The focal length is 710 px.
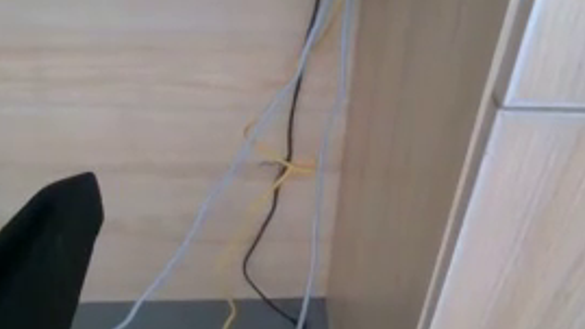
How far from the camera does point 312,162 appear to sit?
107.8cm

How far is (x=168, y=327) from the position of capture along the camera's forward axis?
124.4cm

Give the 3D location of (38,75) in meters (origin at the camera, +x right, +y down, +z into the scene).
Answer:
(-0.328, -0.111, 0.987)

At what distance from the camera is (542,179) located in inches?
16.78

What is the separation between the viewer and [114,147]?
106.5cm

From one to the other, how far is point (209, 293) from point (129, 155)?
12.84 inches

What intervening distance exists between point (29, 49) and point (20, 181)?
23.7 cm

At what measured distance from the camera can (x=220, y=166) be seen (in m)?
1.09

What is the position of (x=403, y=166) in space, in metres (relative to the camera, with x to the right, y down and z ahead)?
(0.094, 0.005, 0.618)

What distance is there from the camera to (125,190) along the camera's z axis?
1.12 metres

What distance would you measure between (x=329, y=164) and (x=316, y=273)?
0.797 feet

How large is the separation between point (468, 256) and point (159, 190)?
2.354 ft

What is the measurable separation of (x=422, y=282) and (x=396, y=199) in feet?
0.41

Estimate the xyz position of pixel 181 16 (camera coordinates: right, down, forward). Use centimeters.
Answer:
(-13.4, -17.6, 92.7)

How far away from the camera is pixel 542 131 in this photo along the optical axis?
1.319 feet

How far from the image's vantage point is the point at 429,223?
0.52 meters

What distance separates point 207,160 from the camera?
3.541 ft

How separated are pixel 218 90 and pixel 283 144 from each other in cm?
12.7
